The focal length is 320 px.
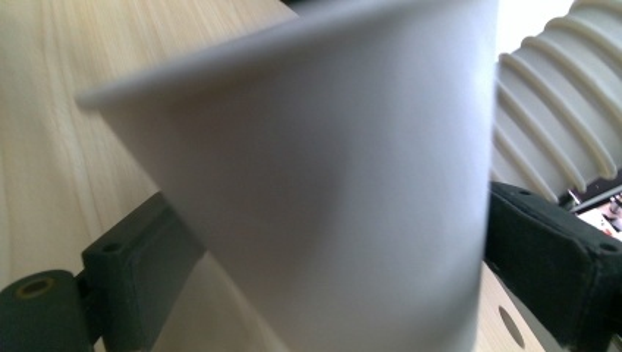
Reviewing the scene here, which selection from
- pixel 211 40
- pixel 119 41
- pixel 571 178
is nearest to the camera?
pixel 571 178

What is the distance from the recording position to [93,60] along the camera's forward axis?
0.157 metres

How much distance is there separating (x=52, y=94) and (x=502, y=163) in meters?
0.208

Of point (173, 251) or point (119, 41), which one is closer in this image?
point (173, 251)

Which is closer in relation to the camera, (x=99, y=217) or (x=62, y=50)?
(x=99, y=217)

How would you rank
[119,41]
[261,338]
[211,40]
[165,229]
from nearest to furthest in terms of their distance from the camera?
[165,229] < [261,338] < [119,41] < [211,40]

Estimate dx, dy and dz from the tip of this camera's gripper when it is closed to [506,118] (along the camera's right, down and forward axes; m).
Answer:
(0.089, -0.035, 0.046)

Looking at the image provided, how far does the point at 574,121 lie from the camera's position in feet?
0.471

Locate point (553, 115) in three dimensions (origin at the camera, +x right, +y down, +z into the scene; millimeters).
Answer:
(114, -28, 148)

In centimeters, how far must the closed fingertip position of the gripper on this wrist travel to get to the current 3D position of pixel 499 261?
5.3

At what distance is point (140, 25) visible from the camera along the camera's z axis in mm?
202

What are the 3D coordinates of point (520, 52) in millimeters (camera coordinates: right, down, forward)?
(112, -66, 169)

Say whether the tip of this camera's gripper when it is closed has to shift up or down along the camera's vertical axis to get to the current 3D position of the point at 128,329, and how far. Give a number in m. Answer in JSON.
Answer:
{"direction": "down", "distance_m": 0.023}

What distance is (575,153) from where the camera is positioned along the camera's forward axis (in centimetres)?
14.9

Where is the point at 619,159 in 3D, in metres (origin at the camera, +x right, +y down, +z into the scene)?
(0.147, -0.008, 0.151)

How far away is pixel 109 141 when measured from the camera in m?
0.138

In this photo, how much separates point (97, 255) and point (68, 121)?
0.103 m

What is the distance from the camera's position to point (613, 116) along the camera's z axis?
13.9 cm

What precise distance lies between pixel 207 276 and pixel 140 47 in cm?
14.4

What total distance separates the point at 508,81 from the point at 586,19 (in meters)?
0.040

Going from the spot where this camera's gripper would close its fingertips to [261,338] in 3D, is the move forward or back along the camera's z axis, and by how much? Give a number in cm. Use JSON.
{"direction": "forward", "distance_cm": 2.4}

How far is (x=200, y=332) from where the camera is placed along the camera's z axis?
0.119 meters

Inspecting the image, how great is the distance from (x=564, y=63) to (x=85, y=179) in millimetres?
213

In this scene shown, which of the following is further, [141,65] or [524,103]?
[141,65]

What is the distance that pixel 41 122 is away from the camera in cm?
12.2

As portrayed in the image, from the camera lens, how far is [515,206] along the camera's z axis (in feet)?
0.241
